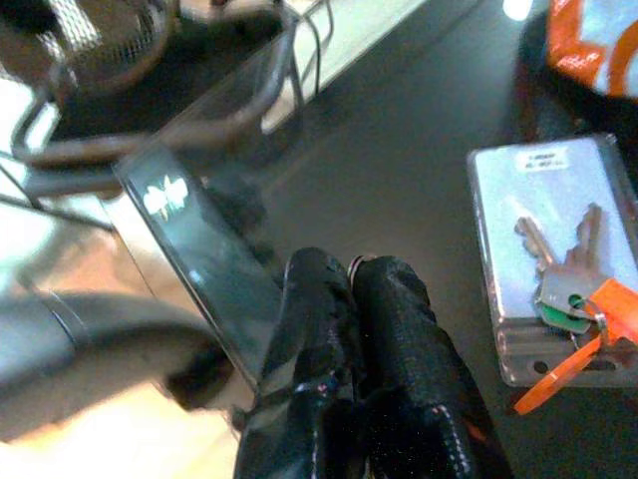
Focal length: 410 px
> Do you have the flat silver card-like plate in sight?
Yep.
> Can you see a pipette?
Nope.
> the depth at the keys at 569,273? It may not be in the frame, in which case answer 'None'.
That's 15.5 centimetres.
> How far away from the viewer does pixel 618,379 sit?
13.9 centimetres from the camera.
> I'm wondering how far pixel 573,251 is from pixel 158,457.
They're about 90.5 centimetres apart.
